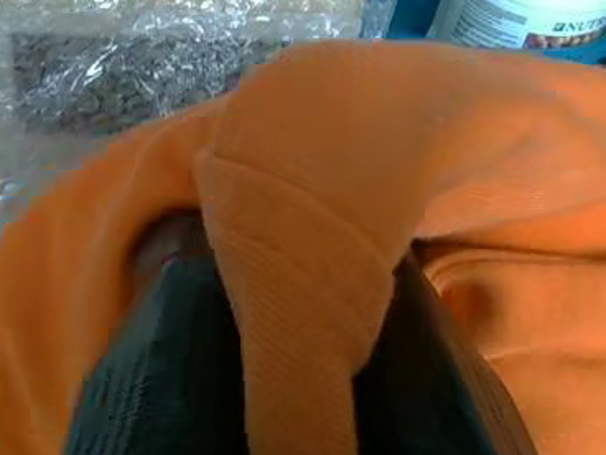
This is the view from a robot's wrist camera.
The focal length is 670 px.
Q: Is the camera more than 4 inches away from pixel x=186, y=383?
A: No
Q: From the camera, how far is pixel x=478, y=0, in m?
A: 0.532
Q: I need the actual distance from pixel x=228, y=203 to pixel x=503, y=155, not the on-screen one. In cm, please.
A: 3.3
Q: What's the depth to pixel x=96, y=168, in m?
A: 0.102
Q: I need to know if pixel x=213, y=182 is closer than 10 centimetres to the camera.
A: Yes
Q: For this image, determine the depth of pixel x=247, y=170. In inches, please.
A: 2.5
